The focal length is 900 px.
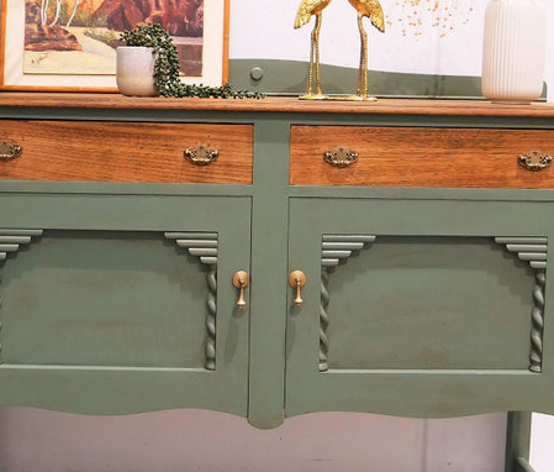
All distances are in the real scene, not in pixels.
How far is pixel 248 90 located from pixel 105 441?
104 centimetres

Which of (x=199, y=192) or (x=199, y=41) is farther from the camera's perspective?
(x=199, y=41)

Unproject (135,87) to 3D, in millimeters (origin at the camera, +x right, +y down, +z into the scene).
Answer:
(-326, -342, 2039)

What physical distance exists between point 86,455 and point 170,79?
109 cm

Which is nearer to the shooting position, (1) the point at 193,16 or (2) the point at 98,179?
(2) the point at 98,179

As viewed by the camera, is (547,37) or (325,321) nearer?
(325,321)

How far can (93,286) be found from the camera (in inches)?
76.8

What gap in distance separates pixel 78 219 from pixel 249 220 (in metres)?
0.37

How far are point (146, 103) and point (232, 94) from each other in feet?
0.87

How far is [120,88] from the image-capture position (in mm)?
2059

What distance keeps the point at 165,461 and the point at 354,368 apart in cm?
76

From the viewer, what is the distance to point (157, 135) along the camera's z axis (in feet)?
6.25

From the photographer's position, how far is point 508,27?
2202 millimetres

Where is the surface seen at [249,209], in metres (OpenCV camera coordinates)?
(-0.06, -0.06, 1.94)

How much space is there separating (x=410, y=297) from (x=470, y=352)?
19cm

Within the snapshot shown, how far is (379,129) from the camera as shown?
1.94 metres

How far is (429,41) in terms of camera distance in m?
2.42

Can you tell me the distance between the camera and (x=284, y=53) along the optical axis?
2.39 metres

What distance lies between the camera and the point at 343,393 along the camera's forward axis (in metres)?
2.02

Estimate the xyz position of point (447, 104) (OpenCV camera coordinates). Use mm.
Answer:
(386, -300, 2073)

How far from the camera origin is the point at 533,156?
198 cm
